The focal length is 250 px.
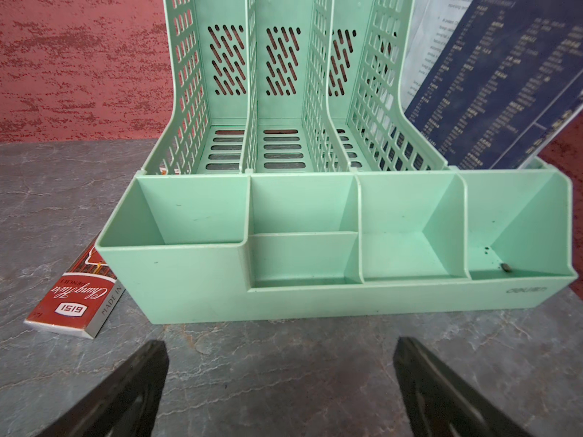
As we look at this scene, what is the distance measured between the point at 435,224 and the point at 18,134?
1.994 feet

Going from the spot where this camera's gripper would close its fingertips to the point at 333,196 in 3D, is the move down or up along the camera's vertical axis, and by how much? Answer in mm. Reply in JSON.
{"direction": "up", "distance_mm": 66}

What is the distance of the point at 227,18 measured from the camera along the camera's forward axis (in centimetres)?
31.7

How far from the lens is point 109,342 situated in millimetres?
178

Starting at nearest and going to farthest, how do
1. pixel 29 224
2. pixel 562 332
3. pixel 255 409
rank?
pixel 255 409
pixel 562 332
pixel 29 224

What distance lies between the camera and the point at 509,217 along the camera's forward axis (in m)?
0.228

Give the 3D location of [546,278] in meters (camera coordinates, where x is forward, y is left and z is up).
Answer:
(0.191, -0.186, -0.041)

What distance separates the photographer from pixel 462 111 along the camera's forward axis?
235 mm

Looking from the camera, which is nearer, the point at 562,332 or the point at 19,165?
the point at 562,332

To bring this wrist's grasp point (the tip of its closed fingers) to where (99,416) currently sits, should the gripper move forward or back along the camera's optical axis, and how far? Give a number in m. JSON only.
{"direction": "back", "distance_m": 0.036}

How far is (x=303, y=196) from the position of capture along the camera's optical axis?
0.192 meters

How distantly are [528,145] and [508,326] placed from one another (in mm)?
134

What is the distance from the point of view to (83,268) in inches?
7.88

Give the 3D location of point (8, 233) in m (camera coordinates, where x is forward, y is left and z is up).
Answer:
(0.239, 0.296, -0.015)

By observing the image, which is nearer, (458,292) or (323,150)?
(458,292)

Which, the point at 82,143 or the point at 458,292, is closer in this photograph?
the point at 458,292

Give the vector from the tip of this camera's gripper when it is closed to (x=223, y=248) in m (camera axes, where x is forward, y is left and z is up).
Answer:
(0.040, 0.034, 0.033)

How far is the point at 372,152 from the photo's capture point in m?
0.334

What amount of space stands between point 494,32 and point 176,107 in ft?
0.969

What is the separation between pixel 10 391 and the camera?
6.01 inches

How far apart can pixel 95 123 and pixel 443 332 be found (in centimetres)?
53.3

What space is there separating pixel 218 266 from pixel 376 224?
5.52 inches

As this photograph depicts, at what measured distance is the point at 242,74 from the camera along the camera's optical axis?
0.361m

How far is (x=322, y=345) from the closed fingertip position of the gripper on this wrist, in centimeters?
10.5

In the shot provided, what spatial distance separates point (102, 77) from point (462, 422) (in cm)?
49.1

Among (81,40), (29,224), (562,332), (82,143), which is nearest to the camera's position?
(562,332)

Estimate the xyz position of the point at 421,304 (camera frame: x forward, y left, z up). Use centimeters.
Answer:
(20.1, -10.2, -6.3)
